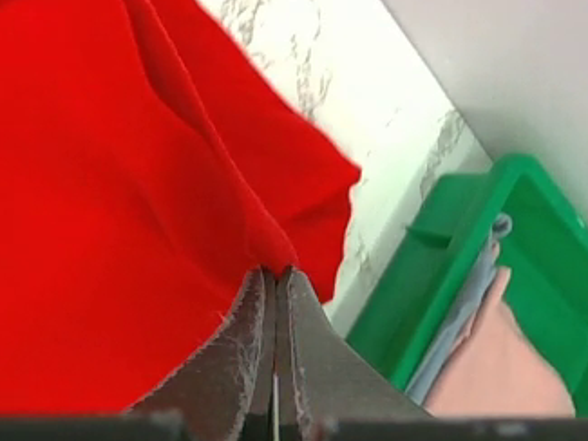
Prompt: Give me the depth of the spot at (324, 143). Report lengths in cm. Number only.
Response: 36.2

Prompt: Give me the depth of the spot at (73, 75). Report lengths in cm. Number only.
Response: 26.9

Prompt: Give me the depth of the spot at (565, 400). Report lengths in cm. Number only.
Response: 48.6

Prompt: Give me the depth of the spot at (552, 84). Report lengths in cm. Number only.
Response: 36.3

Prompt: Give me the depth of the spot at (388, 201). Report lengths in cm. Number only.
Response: 41.4

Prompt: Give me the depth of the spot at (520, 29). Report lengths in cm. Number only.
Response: 34.5

